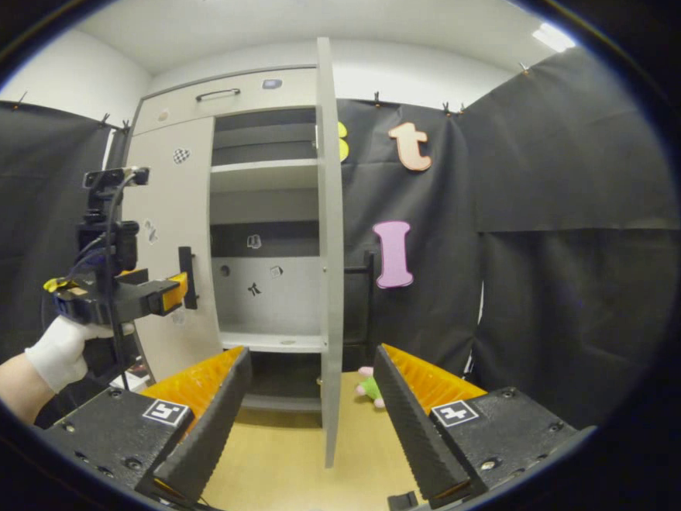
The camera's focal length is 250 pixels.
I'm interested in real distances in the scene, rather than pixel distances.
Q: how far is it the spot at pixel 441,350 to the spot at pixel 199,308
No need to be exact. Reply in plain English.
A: That's roughly 118 cm.
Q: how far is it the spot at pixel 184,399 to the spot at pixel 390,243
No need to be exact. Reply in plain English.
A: That's roughly 103 cm.
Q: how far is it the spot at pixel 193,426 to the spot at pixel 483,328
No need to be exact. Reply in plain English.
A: That's roughly 135 cm.
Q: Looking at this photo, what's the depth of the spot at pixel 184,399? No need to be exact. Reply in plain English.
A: Its depth is about 7 cm.
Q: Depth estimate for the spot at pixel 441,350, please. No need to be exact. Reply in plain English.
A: 116 cm from the camera.
